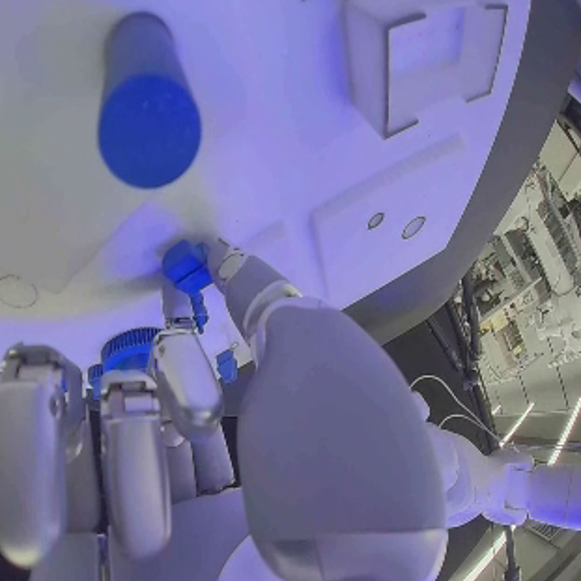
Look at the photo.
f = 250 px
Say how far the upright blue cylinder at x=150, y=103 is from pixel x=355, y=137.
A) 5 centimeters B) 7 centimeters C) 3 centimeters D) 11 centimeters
D)
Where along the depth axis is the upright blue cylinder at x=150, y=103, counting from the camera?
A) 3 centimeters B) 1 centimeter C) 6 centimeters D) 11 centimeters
A)
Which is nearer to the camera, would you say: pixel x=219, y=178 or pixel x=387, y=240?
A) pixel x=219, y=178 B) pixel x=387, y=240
A)
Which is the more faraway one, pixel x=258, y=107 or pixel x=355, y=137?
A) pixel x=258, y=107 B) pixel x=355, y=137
B)
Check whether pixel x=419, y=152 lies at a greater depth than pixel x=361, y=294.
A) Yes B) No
B)
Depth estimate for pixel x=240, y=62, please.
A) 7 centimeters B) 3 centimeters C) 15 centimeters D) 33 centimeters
A)
